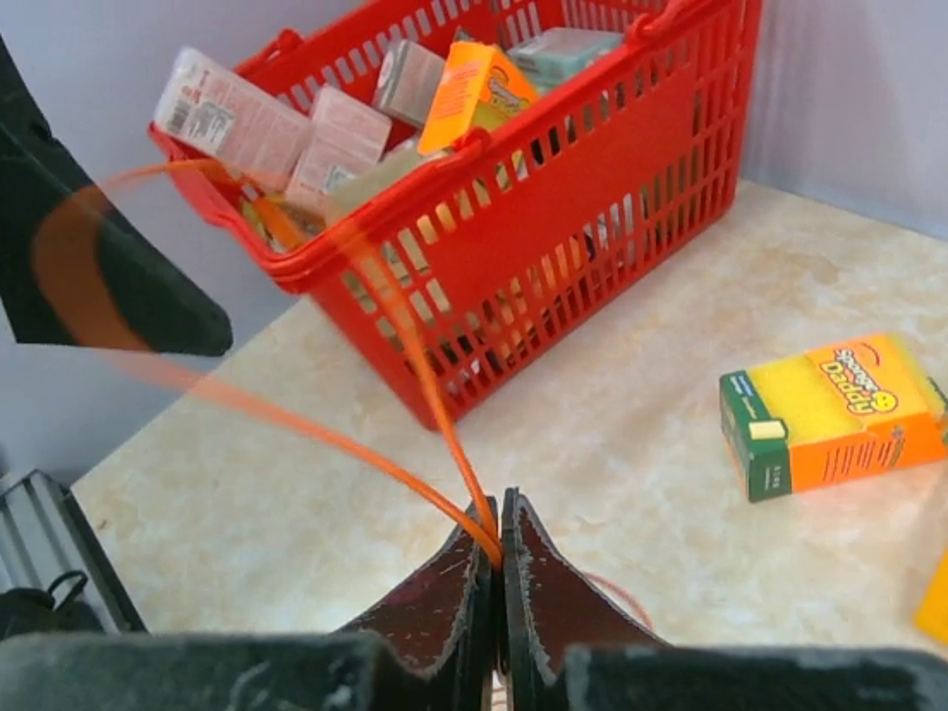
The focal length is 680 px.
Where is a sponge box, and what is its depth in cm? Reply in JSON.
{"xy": [845, 409], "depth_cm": 43.6}
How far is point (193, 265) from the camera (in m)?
0.723
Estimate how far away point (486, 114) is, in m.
0.605
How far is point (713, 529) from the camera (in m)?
0.482
